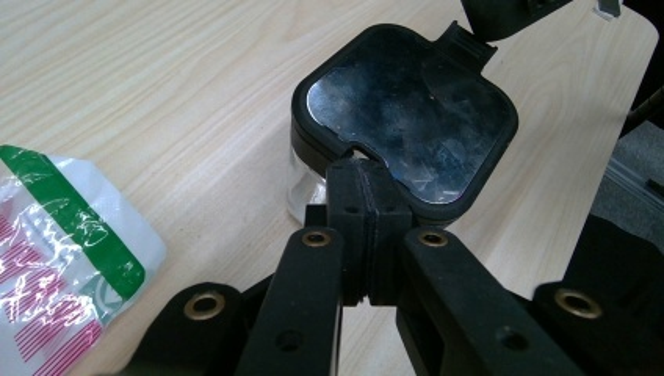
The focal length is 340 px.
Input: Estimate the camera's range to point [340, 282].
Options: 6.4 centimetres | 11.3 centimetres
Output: 6.4 centimetres
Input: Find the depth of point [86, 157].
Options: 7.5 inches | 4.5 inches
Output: 7.5 inches
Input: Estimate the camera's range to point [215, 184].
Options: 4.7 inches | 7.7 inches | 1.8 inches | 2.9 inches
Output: 7.7 inches
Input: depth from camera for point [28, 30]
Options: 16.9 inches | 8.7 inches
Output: 8.7 inches
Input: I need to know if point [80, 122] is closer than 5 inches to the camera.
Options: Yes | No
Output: No
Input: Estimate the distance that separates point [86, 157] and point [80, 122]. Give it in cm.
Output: 2.5 centimetres
